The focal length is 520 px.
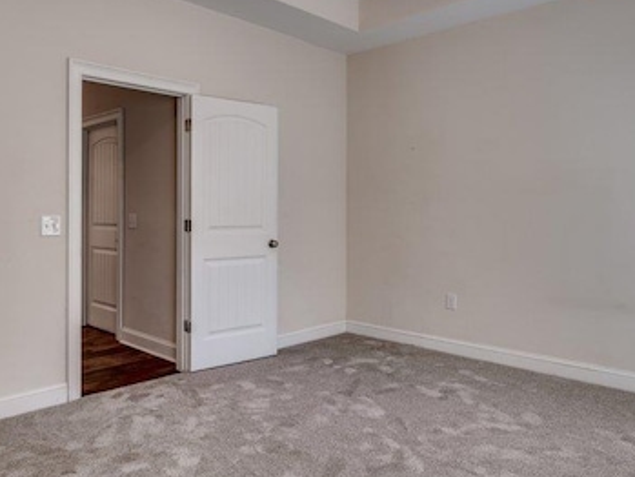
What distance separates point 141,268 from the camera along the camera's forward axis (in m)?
4.44

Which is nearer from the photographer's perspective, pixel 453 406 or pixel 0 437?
pixel 0 437

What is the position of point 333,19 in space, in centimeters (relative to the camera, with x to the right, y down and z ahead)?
(12, -184, 420)

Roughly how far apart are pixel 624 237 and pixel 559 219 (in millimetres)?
414

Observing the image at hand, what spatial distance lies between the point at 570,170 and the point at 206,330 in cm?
294

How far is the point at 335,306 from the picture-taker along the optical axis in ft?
17.1

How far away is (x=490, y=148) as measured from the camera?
4.39m

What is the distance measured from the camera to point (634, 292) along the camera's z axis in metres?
3.87

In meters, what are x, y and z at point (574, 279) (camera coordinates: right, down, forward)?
(1.81, 0.27, 4.09)

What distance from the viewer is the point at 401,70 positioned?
4810 millimetres

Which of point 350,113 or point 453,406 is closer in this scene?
point 453,406

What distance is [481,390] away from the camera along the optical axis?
12.3ft

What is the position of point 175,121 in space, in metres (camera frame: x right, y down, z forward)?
(-1.15, -0.95, 3.96)

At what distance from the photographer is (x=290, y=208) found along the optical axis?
15.4ft

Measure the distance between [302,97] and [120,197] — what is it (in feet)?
6.36

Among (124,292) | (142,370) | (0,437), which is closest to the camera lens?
(0,437)

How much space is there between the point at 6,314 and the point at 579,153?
4011mm

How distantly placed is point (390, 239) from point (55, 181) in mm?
3029

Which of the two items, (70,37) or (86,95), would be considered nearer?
(70,37)

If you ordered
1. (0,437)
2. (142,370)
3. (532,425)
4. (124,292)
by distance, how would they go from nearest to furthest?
1. (0,437)
2. (532,425)
3. (142,370)
4. (124,292)

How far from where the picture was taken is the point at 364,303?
5183mm

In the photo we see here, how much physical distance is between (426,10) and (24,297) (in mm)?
3578

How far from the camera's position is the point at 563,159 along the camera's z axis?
407 cm
